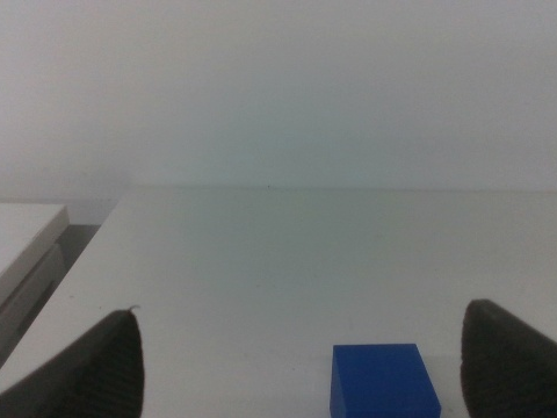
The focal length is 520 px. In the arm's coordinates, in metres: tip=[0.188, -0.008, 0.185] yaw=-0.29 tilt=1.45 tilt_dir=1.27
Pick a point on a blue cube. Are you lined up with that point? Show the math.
Blue cube: pixel (384, 381)
Going straight down, the gripper lands: below the image
Error right in the image: about 0.058 m
Error up in the image: about 0.122 m
Image right, in the arm's axes = (cos(yaw), sin(yaw)) = (cos(-0.29), sin(-0.29)) = (0.958, -0.286)
Image up, in the arm's axes = (-sin(yaw), cos(yaw)) = (0.286, 0.958)
Move = error right * image right + error up * image up = 0.058 * (0.958, -0.286) + 0.122 * (0.286, 0.958) = (0.090, 0.100) m
Target = tip + move = (0.188, -0.008) + (0.090, 0.100) = (0.278, 0.092) m
Distance to move = sqrt(0.090^2 + 0.100^2) = 0.135 m
Lined up (within 0.02 m)? 0.135 >= 0.02, so no
